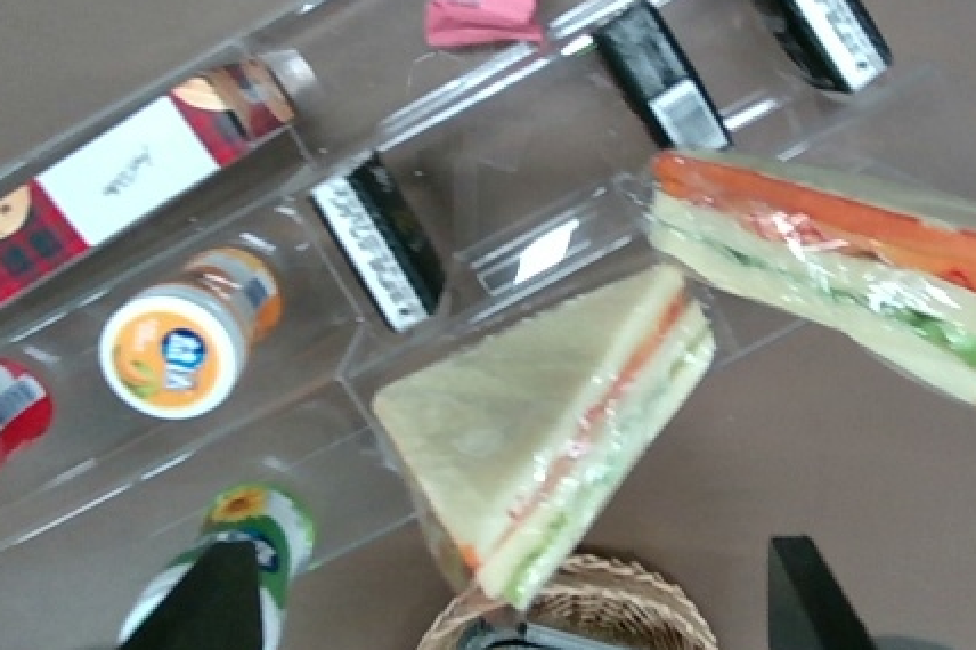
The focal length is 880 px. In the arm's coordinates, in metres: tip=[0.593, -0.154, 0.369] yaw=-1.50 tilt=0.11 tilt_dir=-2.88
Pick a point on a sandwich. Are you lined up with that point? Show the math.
Sandwich: at (842, 267)
Going straight down, the gripper lands at: (549, 188)
Offset right in the picture: about 0.106 m
Offset up in the picture: about 0.007 m (as if seen from straight overhead; perspective puts the point's pixel below the landing spot)
Picture right, in the arm's axes = (cos(yaw), sin(yaw)) = (cos(-1.50), sin(-1.50)) = (0.071, -0.997)
Picture up, in the arm's axes = (-sin(yaw), cos(yaw)) = (0.997, 0.071)
Move = offset right * picture right + offset up * picture up = 0.106 * (0.071, -0.997) + 0.007 * (0.997, 0.071) = (0.015, -0.105) m
Target = tip + move = (0.593, -0.154) + (0.015, -0.105) = (0.608, -0.259) m
Length of the move = sqrt(0.015^2 + (-0.105)^2) = 0.106 m
Lined up (within 0.02 m)? 0.106 >= 0.02, so no
